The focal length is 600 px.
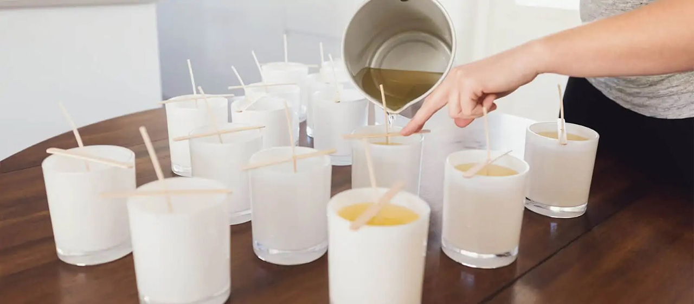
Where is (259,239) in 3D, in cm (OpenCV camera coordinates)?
(-11, 11, 75)

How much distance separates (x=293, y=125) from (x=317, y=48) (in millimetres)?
1666

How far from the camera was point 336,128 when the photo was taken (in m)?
1.11

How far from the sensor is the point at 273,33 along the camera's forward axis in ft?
9.57

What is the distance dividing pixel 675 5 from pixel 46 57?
5.50ft

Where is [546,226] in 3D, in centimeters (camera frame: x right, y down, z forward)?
(29, 11, 86)

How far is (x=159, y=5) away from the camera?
10.5 feet

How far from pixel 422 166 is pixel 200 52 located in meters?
2.34

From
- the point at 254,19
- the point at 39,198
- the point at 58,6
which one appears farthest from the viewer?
the point at 254,19

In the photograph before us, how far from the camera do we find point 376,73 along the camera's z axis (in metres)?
1.19

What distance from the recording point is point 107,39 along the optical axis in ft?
6.27

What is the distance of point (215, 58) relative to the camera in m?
3.10

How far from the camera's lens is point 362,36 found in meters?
1.13

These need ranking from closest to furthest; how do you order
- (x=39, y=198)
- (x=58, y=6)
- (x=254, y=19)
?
1. (x=39, y=198)
2. (x=58, y=6)
3. (x=254, y=19)

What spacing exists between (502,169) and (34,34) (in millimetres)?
1511

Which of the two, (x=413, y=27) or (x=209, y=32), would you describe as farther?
(x=209, y=32)

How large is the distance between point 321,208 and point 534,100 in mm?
1748

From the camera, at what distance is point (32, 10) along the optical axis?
1726mm

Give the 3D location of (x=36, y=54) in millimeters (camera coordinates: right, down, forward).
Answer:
(-915, -286, 1752)

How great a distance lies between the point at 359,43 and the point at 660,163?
24.3 inches

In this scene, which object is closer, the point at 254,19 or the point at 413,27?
the point at 413,27

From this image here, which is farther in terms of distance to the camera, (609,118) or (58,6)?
(58,6)

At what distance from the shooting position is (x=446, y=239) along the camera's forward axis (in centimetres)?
78
